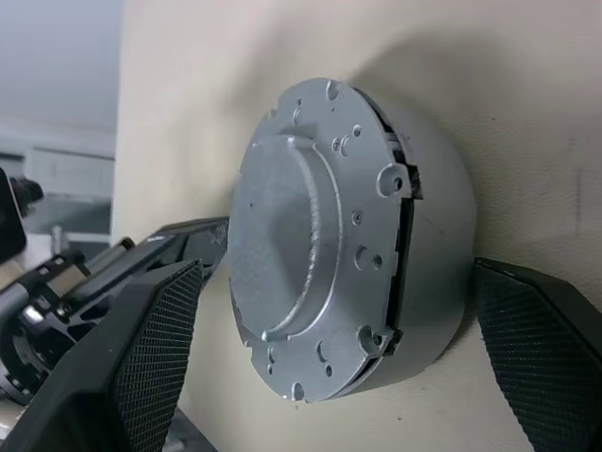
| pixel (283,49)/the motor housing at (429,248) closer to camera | The motor housing at (429,248) |
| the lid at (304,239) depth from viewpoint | 9.8 cm |
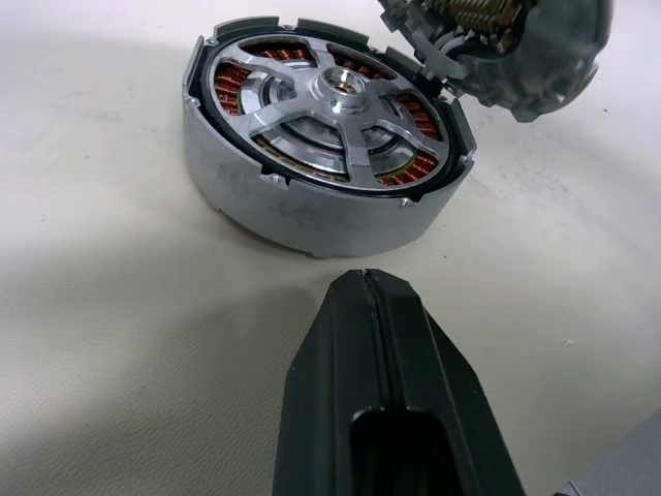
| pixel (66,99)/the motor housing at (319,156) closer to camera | The motor housing at (319,156) |
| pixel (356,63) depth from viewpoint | 14.9 cm |
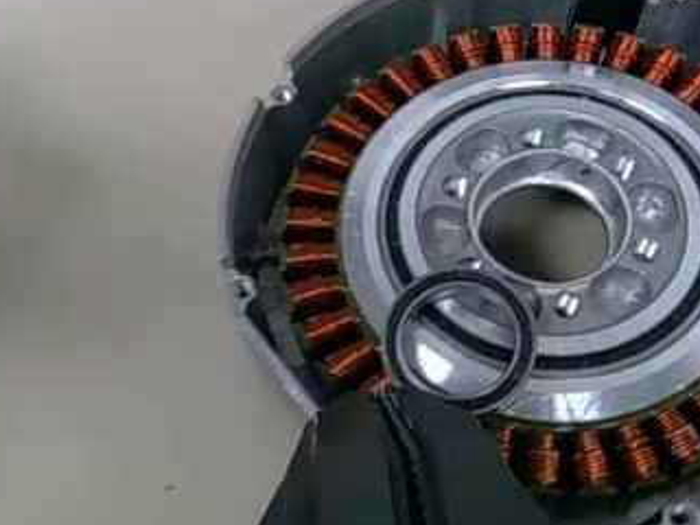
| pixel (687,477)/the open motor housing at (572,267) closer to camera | Pixel (687,477) |
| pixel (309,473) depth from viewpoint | 7.6 cm |
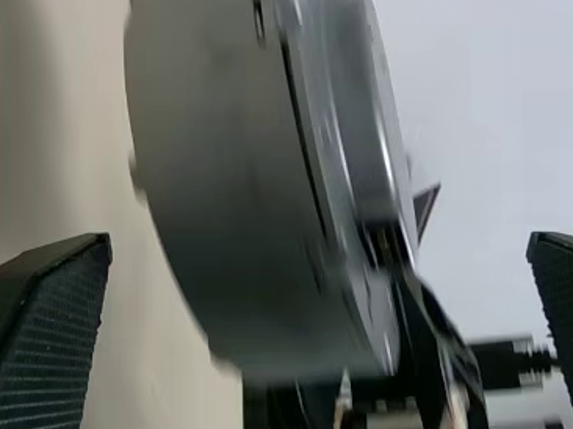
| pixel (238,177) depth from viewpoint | 8.4 cm |
